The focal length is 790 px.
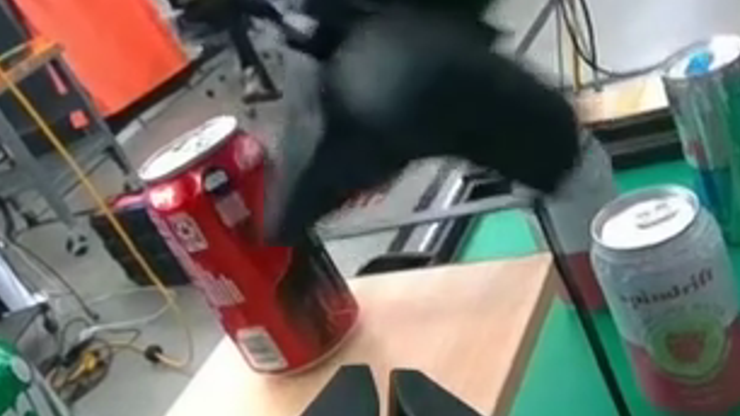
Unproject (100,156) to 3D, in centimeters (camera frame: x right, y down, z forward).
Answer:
(-159.3, -30.5, 453.1)

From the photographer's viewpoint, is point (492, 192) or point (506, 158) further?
point (492, 192)

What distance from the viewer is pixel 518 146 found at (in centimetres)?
20.0

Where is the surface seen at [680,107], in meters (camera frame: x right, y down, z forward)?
(0.203, -0.065, 0.539)

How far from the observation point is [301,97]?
256 mm

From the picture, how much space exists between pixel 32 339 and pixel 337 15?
3.38 metres

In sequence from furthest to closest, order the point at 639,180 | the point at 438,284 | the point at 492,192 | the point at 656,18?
the point at 656,18
the point at 492,192
the point at 639,180
the point at 438,284

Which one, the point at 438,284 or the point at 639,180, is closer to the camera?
the point at 438,284

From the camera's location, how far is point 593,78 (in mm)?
1369

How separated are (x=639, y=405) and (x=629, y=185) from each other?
10.56 inches

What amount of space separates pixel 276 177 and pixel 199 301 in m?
2.72

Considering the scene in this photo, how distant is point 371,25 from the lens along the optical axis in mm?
207

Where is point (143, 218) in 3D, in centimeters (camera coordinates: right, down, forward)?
(-88.4, 4.3, 299.6)

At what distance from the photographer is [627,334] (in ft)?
1.44

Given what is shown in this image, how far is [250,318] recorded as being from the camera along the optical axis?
1.266 feet

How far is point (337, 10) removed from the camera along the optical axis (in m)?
0.25

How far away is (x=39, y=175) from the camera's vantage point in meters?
3.79

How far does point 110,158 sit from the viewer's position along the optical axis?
14.851 ft

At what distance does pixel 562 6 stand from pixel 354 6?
3.582 feet

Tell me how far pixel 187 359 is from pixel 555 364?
2199 mm

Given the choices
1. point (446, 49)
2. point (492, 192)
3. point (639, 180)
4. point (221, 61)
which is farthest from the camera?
point (221, 61)

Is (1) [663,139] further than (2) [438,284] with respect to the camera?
Yes

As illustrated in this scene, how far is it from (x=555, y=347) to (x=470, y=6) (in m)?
0.36
